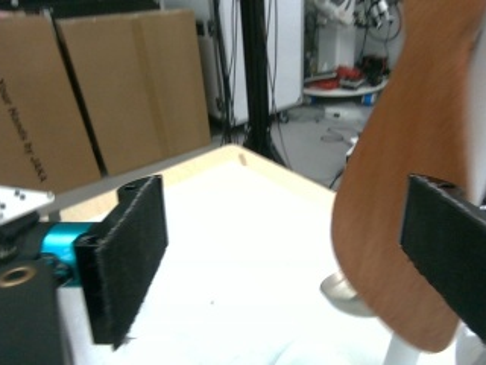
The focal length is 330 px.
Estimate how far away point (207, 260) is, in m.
0.487
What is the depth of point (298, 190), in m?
0.651
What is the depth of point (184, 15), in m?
1.981
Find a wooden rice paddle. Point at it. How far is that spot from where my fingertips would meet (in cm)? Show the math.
Where the fingertips would meet: at (275, 201), depth ≈ 11.2 cm
Wooden rice paddle: at (413, 137), depth ≈ 12.6 cm
Ahead = object depth - fingertip depth = 12.6 - 11.2 = 1.4 cm
Right of the fingertips ≈ 5.4 cm
Down from the fingertips ≈ -2.3 cm
Distance = √(ahead² + right² + down²) = √(1.4² + 5.4² + (-2.3)²) = 6.0 cm
